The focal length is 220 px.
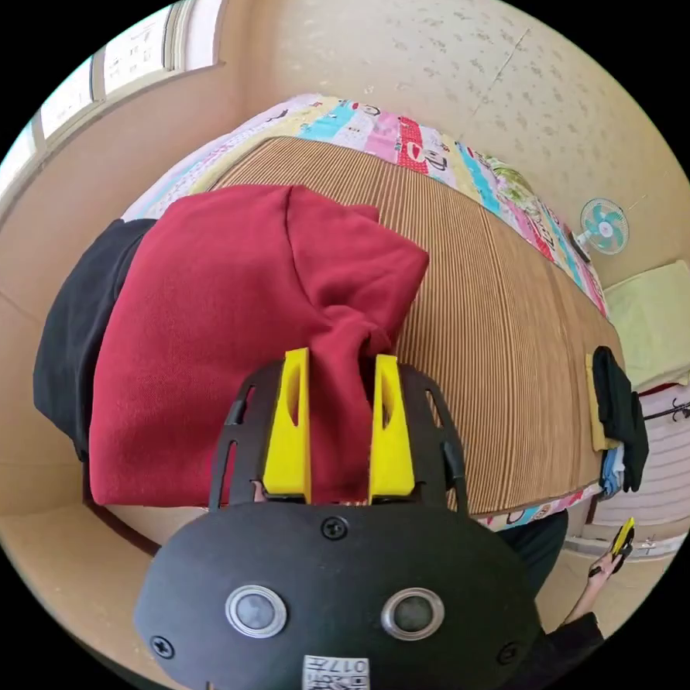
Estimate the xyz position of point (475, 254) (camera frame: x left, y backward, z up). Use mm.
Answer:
(-306, -440, 218)

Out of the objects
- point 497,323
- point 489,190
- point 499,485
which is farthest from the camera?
point 489,190

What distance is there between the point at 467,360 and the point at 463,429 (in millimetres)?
115

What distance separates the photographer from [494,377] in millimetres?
338

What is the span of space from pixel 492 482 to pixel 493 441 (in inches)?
2.81

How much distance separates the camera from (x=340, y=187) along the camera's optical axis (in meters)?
0.418

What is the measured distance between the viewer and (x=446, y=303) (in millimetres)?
363

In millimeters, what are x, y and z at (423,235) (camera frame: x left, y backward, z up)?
(-165, -414, 234)

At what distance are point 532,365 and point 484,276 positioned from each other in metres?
0.227

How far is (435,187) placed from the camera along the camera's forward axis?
0.511 meters

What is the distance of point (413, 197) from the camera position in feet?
1.520

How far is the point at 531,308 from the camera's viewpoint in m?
0.441

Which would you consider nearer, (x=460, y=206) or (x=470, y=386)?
(x=470, y=386)

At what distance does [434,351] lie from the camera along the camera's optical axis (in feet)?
1.067

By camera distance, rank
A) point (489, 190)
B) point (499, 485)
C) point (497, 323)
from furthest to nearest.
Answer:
point (489, 190) → point (497, 323) → point (499, 485)

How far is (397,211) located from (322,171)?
206 millimetres

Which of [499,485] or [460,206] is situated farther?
[460,206]

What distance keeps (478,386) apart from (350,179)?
52.1cm

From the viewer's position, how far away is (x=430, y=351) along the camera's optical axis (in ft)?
1.061

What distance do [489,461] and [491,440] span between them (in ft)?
0.117

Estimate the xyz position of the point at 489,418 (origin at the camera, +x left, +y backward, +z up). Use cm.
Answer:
(-24.6, -30.8, -12.1)

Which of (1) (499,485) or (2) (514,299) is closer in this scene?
(1) (499,485)

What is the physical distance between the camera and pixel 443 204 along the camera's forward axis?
486 mm
